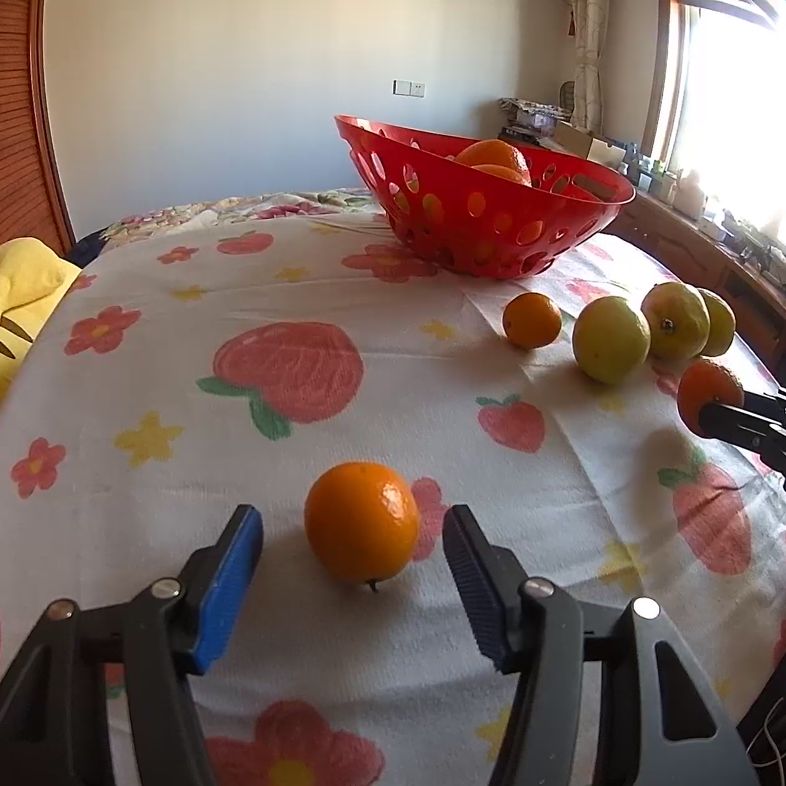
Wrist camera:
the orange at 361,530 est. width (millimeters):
34
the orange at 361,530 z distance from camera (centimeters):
9.8
